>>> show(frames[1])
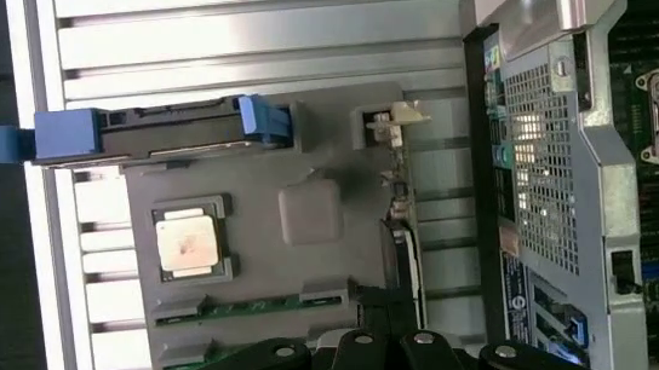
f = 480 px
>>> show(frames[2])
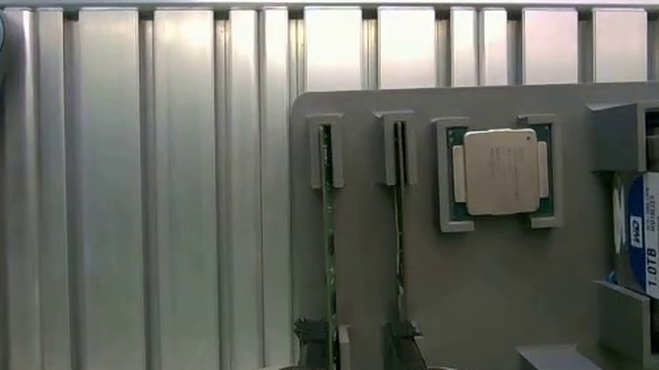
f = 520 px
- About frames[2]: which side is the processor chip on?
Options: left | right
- right
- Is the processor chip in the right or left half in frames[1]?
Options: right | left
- left
